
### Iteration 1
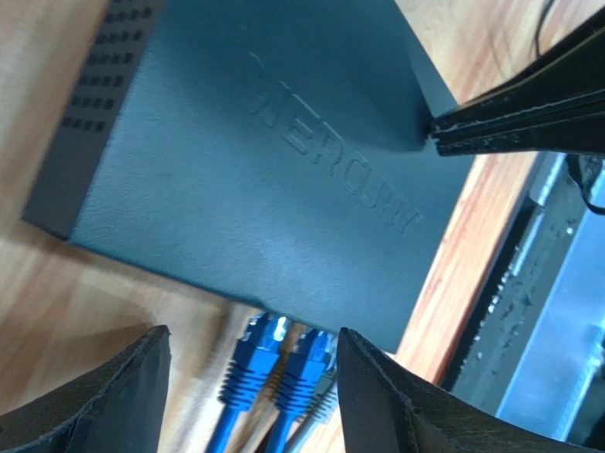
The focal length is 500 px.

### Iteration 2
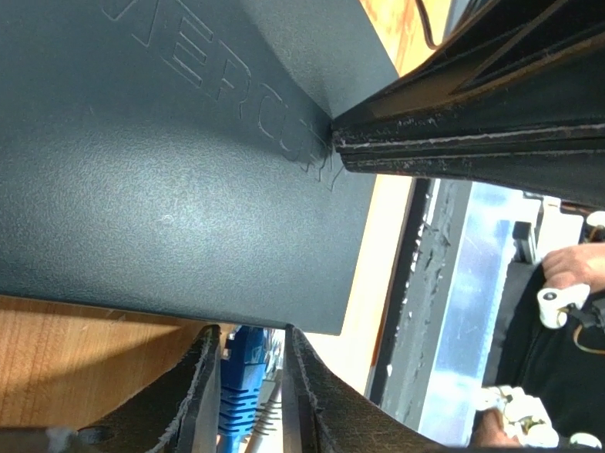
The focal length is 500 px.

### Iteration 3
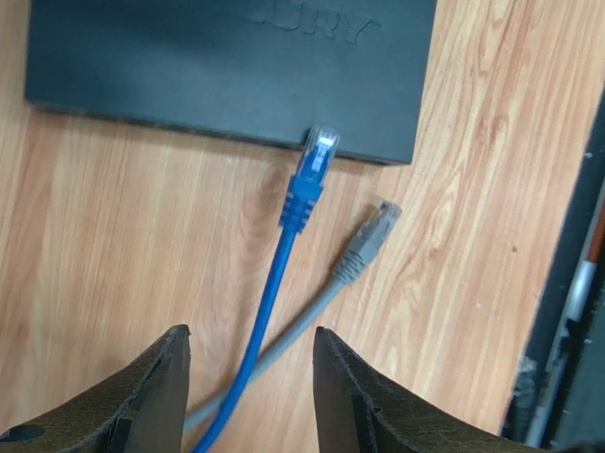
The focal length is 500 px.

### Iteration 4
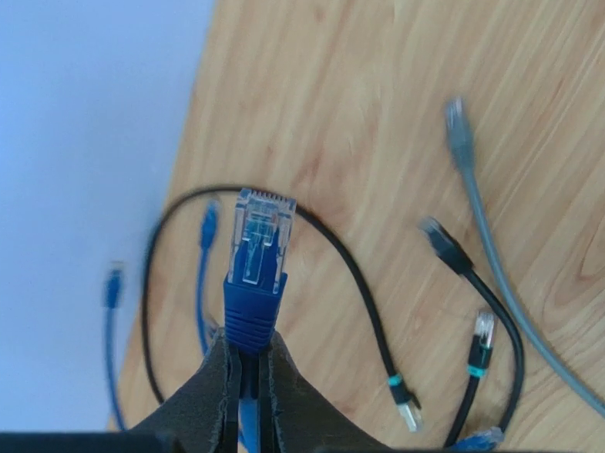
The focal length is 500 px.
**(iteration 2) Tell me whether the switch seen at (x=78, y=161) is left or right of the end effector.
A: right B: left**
B: left

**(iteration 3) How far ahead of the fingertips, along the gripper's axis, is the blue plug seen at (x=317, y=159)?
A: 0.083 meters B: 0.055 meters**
A: 0.083 meters

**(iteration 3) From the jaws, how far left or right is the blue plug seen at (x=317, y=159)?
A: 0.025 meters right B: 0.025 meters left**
A: 0.025 meters right

